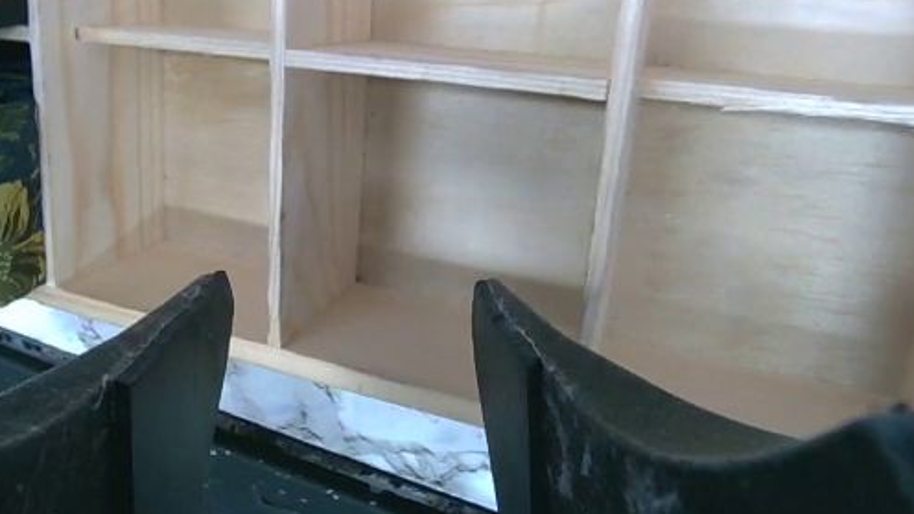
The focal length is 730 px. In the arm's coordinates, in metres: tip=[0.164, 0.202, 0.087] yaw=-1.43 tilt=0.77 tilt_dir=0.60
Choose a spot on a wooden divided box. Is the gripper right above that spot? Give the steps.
Wooden divided box: at (581, 30)
Spot straight below the gripper: (456, 221)
Error right in the picture ≈ 0.035 m
Error up in the picture ≈ 0.054 m
Picture right, in the arm's axes = (cos(yaw), sin(yaw)) = (cos(-1.43), sin(-1.43)) = (0.140, -0.990)
Picture up, in the arm's axes = (-sin(yaw), cos(yaw)) = (0.990, 0.140)
Move = error right × picture right + error up × picture up = 0.035 × (0.140, -0.990) + 0.054 × (0.990, 0.140) = (0.058, -0.027) m
Target = tip + move = (0.164, 0.202) + (0.058, -0.027) = (0.222, 0.175) m
Length of the move = √(0.058² + (-0.027)²) = 0.064 m
Lined up (within 0.02 m)? 0.064 ≥ 0.02, so no
